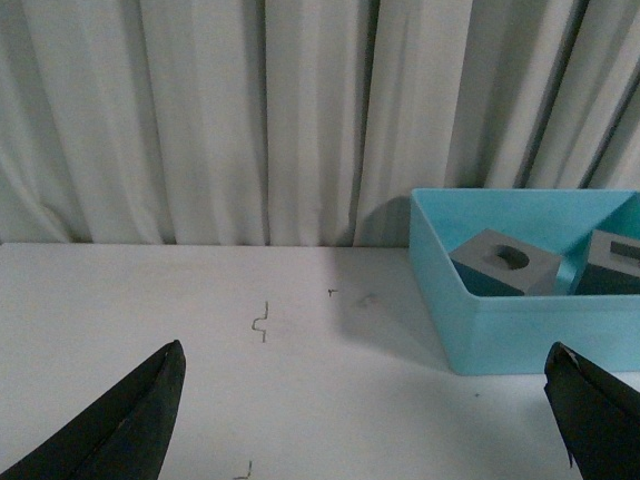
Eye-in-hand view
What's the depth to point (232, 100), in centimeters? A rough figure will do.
Around 52 cm.
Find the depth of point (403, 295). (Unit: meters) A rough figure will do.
Roughly 0.55 m.
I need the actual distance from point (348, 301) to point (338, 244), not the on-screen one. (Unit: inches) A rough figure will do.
That's roughly 5 in.
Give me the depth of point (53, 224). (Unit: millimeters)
620 mm, roughly.
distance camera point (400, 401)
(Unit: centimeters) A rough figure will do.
It's roughly 41 cm from the lens.
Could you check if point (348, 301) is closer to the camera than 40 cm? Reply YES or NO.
NO
